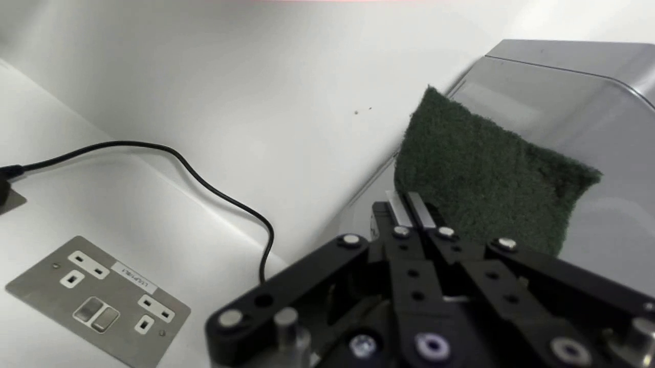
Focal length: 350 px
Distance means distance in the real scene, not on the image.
Could you work out the distance between the spot at pixel <234, 270> and the spot at pixel <275, 291>? A rough figure will do.
41 cm
Could you work out the distance between the spot at pixel <121, 233> and the spot at pixel <204, 317>? A rough figure will do.
14 cm
Could you work out the distance between the spot at pixel <615, 87> and the spot at pixel <588, 52>? A rough figure will do.
5 cm
Checking: how far is the spot at pixel <234, 270> from my camera right now? A rough figure will do.
48 cm
For this image, determine the depth of the spot at pixel <204, 317>. A rough figure will do.
40 cm
